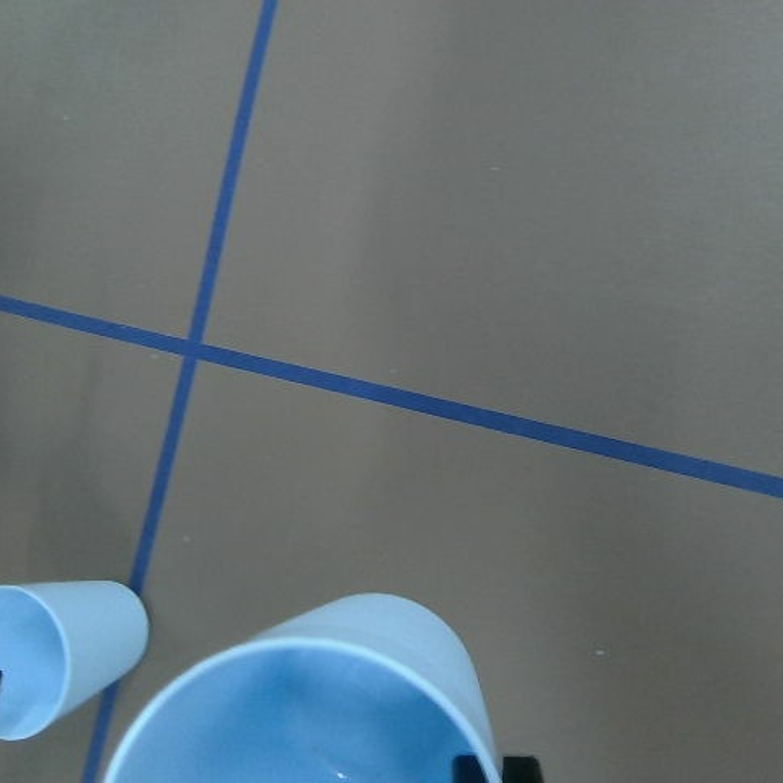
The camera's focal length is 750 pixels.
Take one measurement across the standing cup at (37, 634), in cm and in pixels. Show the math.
Real span ≈ 7.4 cm
Endpoints: (5, 586), (83, 702)
Apparent span = sqrt((83 - 5)^2 + (702 - 586)^2) = 140 px
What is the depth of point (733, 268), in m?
0.391
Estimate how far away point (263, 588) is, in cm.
44.2
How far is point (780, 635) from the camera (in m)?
0.372
